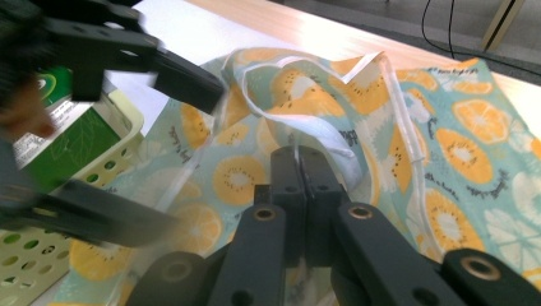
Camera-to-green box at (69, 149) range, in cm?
21

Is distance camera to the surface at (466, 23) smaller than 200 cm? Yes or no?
Yes.

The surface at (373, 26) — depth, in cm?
151

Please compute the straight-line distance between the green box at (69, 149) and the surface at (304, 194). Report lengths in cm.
21

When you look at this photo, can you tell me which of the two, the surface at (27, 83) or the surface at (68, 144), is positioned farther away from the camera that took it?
surface at (68, 144)

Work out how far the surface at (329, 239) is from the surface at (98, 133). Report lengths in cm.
22

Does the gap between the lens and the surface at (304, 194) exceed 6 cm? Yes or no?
Yes.

